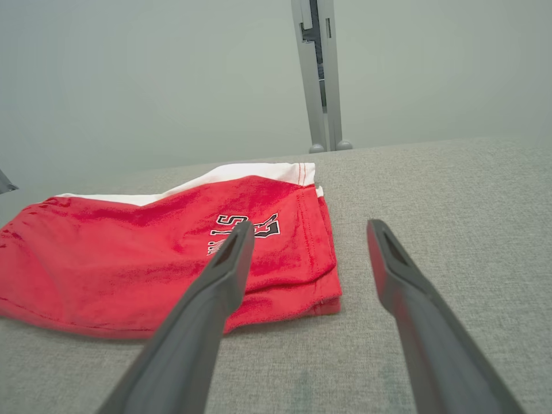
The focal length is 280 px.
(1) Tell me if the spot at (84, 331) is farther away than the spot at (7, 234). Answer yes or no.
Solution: no
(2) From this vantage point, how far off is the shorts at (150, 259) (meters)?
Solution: 0.215m
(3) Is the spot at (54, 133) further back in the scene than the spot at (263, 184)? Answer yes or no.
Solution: yes
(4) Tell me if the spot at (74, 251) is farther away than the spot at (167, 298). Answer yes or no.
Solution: yes
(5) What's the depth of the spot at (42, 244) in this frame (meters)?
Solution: 0.229m
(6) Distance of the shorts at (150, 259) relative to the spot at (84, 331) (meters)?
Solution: 0.059m
